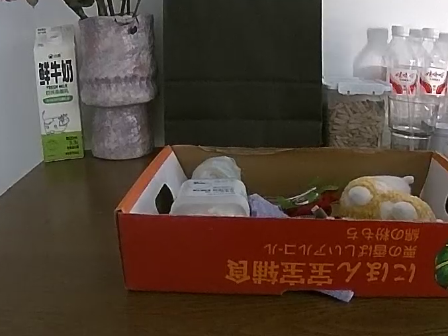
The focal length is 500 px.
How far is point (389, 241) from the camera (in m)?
0.376
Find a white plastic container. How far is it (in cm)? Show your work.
Position in the image: (222, 197)
Edge pixels: (177, 196), (247, 197)
Span in the image = √((247 − 177)² + (197 − 196)²) = 70 px
True span ≈ 6.0 cm
Distance from the camera = focal length × true span / span in the image = 500 × 6.0 / 70 = 42.9 cm
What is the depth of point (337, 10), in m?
0.818
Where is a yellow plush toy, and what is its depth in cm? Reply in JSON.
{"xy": [372, 197], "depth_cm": 48.0}
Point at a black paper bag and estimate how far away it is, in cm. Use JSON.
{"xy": [243, 23], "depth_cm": 73.6}
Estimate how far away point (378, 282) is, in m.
0.393
